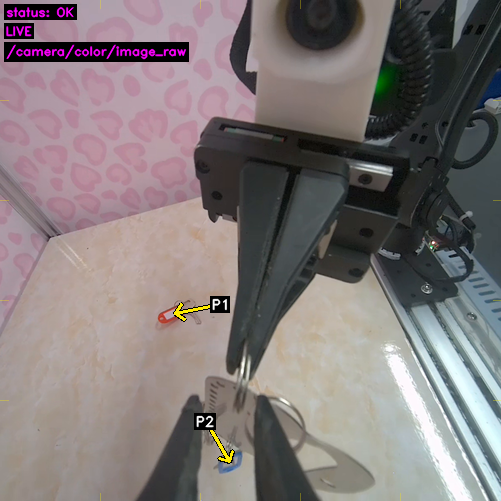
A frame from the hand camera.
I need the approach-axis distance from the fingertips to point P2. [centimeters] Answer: about 12.8 centimetres
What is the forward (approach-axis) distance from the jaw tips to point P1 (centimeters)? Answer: about 31.8 centimetres
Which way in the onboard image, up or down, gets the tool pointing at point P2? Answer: down
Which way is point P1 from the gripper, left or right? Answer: left
